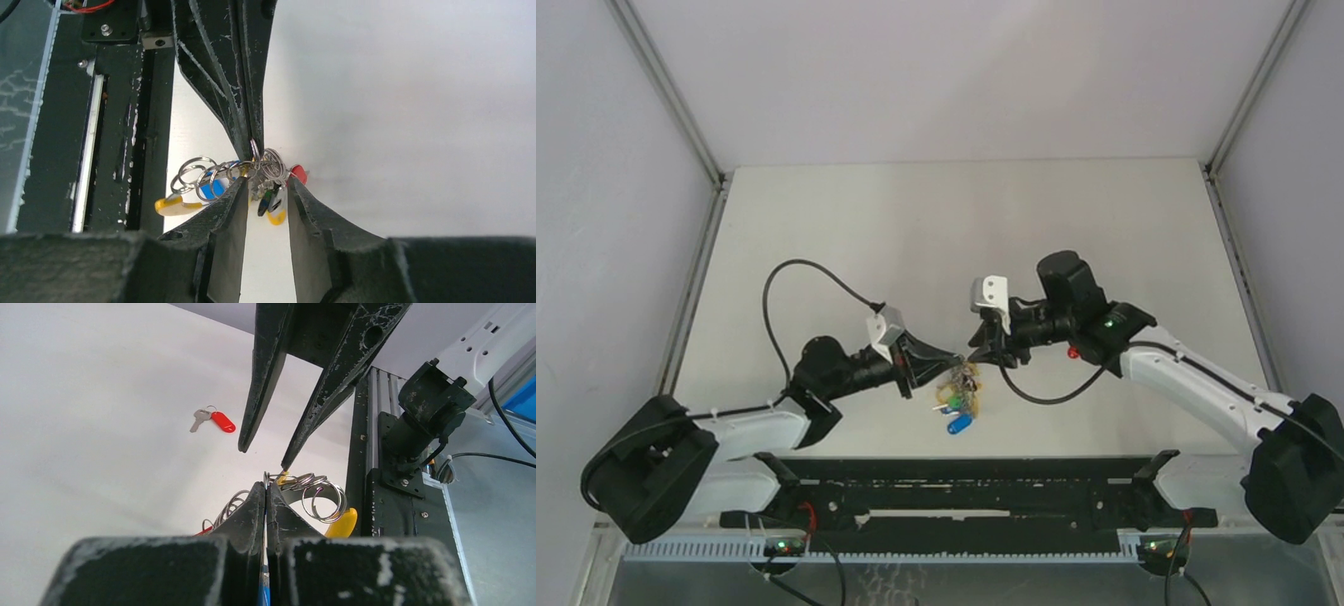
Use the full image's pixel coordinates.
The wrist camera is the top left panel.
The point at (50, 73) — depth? 14 inches
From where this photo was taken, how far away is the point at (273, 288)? 11 inches
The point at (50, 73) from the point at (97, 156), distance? 5 inches
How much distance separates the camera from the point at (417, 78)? 14 inches
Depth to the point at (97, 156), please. 13 inches
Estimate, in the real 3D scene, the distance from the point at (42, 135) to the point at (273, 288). 13 inches
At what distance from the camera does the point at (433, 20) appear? 15 inches
